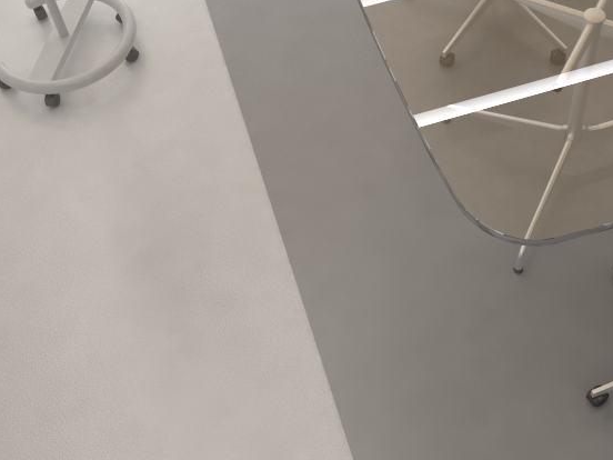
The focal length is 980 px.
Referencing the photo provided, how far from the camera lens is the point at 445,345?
2.96 meters

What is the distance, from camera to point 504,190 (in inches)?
93.5

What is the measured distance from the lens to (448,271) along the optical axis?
3100mm

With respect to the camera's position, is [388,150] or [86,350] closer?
[86,350]

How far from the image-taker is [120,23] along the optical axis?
3.88 meters

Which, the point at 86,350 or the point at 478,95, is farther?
the point at 86,350

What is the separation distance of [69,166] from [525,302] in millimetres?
1635

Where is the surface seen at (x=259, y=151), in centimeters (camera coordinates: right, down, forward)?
(-16, -27, 345)

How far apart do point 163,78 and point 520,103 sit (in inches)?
63.6

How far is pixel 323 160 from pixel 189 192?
0.47 metres

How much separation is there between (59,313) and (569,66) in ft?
5.67

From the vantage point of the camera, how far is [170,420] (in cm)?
293

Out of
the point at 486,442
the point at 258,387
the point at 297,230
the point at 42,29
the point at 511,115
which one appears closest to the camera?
the point at 511,115

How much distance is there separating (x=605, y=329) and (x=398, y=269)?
2.18ft

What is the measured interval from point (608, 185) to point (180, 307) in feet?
4.64

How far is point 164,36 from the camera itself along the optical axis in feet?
12.5

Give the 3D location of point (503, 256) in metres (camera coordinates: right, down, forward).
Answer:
(0.63, 0.08, 3.11)

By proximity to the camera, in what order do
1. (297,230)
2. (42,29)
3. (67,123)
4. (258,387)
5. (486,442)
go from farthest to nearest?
(42,29)
(67,123)
(297,230)
(258,387)
(486,442)

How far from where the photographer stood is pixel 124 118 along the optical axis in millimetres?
3604

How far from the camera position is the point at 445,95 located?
2.57 m

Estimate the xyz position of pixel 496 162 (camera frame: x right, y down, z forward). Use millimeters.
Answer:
(475, -167, 2425)

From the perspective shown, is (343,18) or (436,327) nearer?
(436,327)

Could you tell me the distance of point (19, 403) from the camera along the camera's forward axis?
3014 mm
